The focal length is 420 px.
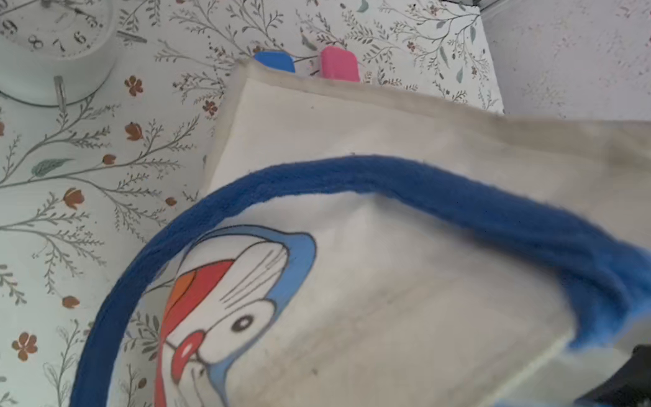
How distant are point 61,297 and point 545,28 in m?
0.798

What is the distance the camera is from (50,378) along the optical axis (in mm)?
267

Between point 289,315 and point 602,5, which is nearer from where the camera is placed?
point 289,315

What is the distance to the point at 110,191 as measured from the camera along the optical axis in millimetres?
310

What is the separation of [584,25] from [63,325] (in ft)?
2.631

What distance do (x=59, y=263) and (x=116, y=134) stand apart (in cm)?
10.6

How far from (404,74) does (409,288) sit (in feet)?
1.648

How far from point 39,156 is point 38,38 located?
8.1 centimetres

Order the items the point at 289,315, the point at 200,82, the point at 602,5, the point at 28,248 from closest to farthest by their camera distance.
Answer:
1. the point at 289,315
2. the point at 28,248
3. the point at 200,82
4. the point at 602,5

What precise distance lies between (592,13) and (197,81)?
2.070 feet

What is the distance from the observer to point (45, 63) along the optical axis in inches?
9.97

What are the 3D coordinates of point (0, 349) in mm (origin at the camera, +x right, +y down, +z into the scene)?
(-224, 95, 251)

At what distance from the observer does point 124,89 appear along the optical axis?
32.9 centimetres

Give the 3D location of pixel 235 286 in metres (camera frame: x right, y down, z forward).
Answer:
(-0.030, 0.025, 0.130)

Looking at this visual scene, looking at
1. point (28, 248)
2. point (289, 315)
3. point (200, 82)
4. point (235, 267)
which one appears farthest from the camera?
point (200, 82)

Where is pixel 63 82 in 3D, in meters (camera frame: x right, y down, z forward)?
(-0.191, -0.083, 0.273)

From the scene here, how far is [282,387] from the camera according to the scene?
0.296 feet

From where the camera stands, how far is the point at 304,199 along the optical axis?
147mm

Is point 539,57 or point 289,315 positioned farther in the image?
point 539,57

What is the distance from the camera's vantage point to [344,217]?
0.134 m

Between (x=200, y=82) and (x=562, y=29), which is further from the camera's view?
(x=562, y=29)

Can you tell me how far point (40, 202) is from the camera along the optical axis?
27.8 centimetres

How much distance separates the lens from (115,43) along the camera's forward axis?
0.298 m
